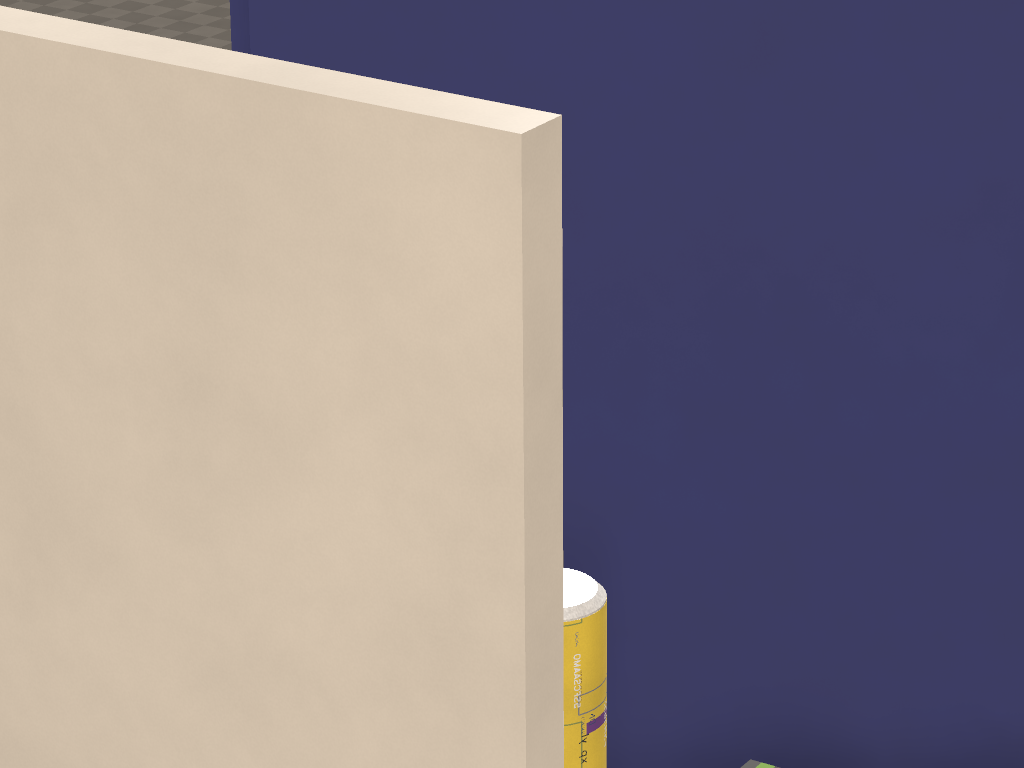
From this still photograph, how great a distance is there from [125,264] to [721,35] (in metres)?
0.578

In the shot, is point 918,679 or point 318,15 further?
point 918,679

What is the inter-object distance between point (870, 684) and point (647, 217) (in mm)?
258

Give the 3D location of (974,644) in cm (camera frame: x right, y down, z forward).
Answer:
(21.8, 12.3, 170.5)

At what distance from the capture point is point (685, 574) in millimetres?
1694

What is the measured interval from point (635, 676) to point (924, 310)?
0.227 metres

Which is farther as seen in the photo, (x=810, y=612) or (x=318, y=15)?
(x=810, y=612)

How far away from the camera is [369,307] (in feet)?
3.347

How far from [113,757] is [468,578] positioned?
0.552ft

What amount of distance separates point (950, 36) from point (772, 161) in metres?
0.097

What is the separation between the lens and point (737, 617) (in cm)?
170.2

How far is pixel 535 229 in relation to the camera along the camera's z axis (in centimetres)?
98.7

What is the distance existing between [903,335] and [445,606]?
64.4 cm

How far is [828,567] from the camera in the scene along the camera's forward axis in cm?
169.1

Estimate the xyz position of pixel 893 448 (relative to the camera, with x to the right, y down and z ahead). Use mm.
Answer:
(176, 30, 1668)

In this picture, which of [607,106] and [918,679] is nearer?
[607,106]

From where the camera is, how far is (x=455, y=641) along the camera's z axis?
1042mm

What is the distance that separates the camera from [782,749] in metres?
1.727

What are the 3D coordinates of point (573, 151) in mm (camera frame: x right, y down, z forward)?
(28, -104, 1616)

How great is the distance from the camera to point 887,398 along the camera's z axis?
1659mm

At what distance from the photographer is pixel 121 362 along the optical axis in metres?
1.082
